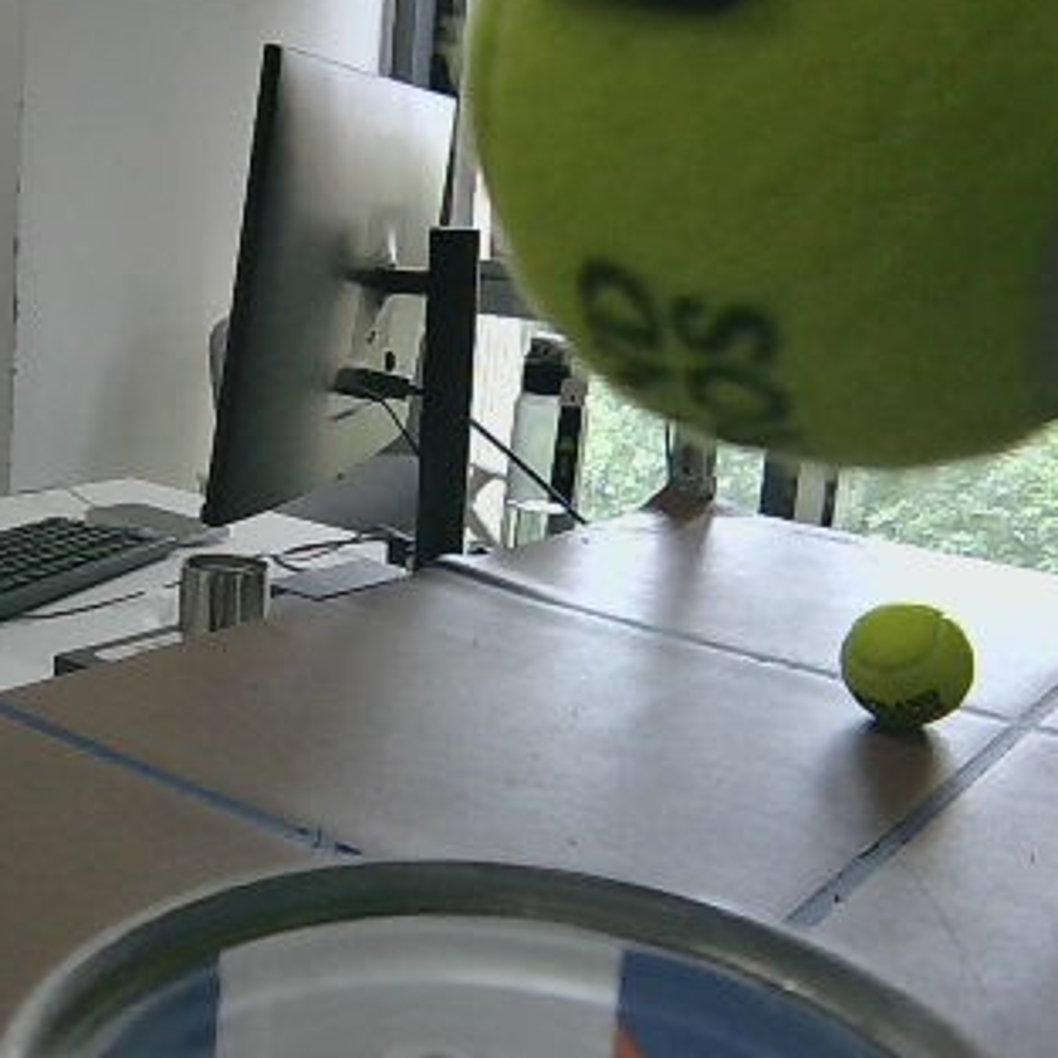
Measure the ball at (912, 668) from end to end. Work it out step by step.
True span ~ 6.5 cm
Endpoints: (866, 615), (951, 712)
Span in the image = sqrt((951 - 866)**2 + (712 - 615)**2) = 129 px
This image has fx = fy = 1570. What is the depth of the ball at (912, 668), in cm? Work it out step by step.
Depth = focal length * true span / span in the image = 1570 * 6.5 / 129 = 79.1 cm
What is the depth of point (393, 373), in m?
1.371
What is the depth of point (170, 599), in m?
1.356
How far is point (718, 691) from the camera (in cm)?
88.6
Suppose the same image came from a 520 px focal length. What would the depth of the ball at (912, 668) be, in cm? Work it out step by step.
Depth = focal length * true span / span in the image = 520 * 6.5 / 129 = 26.2 cm
